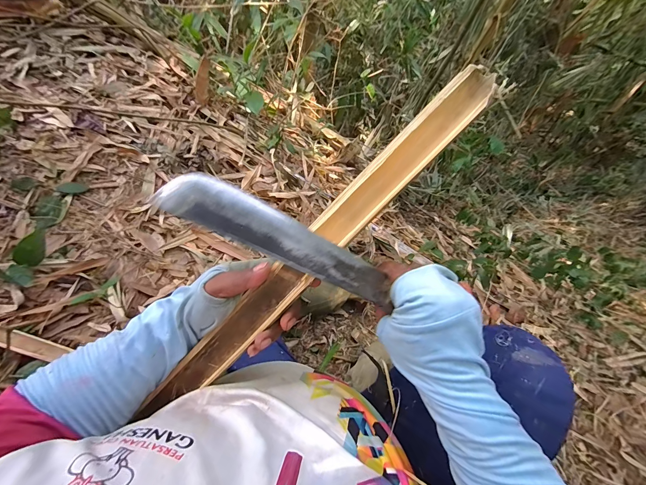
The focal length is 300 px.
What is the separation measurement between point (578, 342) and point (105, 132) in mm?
2152

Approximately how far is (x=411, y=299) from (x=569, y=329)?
1707 mm

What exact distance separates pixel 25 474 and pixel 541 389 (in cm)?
46.2

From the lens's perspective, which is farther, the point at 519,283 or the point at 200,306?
the point at 519,283

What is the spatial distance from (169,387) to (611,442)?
1.610 m

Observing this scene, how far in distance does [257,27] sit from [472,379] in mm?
2631

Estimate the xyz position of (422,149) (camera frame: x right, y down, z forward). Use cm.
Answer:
(9.7, -9.0, 29.5)

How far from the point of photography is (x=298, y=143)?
1.749 meters

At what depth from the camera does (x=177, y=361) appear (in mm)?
332

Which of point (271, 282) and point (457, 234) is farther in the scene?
point (457, 234)

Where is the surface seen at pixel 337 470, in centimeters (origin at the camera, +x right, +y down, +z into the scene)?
(1.2, 18.7, 25.0)

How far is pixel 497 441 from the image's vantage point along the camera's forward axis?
27.3cm

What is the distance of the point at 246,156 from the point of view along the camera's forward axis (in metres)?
1.170

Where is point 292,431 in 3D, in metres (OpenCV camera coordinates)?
(-0.028, 0.174, 0.280)

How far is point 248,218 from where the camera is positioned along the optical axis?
23.7 centimetres

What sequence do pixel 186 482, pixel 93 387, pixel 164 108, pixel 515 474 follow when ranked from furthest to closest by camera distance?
1. pixel 164 108
2. pixel 93 387
3. pixel 515 474
4. pixel 186 482

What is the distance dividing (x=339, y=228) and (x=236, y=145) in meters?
1.012

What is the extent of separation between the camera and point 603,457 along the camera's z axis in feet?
3.455

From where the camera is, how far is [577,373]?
123.9 centimetres

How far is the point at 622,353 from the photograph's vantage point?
4.689 ft

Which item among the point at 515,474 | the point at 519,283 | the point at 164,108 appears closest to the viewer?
the point at 515,474

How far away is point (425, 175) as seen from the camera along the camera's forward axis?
2.337 m

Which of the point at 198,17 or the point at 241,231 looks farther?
the point at 198,17
